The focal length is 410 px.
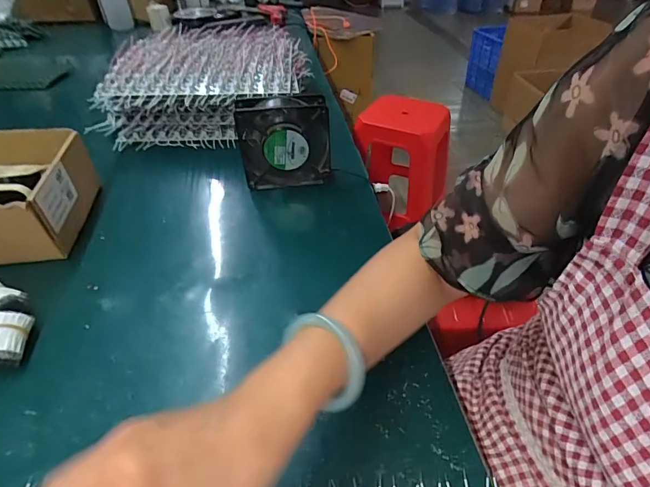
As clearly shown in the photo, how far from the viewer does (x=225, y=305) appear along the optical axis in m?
0.451

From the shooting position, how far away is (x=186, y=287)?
48.1 cm

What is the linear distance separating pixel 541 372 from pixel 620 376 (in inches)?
5.66

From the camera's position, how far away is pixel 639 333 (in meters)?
0.193

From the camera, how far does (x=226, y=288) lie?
0.472 metres

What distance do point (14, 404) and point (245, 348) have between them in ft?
0.641

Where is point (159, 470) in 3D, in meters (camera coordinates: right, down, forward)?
(-0.077, 0.107, 0.202)

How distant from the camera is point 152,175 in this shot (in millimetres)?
683

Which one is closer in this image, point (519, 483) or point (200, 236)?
point (519, 483)

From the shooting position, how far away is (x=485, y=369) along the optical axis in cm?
42.4

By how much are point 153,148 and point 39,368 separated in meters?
0.453

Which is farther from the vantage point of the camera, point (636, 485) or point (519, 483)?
point (519, 483)

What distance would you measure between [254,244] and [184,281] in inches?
3.77

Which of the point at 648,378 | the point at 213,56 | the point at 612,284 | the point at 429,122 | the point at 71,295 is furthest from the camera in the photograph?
the point at 429,122

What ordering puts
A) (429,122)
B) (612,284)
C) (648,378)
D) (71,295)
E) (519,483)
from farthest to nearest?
1. (429,122)
2. (71,295)
3. (519,483)
4. (612,284)
5. (648,378)

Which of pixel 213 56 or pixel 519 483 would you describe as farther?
pixel 213 56

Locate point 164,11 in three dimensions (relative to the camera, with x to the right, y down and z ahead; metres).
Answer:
(-0.689, -1.010, 1.857)

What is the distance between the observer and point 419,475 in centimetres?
30.4

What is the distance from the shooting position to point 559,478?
31.4 centimetres

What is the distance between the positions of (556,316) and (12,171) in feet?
2.243

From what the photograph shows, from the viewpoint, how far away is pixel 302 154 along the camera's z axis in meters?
0.603

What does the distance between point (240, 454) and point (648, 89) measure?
0.279 m

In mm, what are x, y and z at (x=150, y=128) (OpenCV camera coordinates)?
(-321, -214, 795)
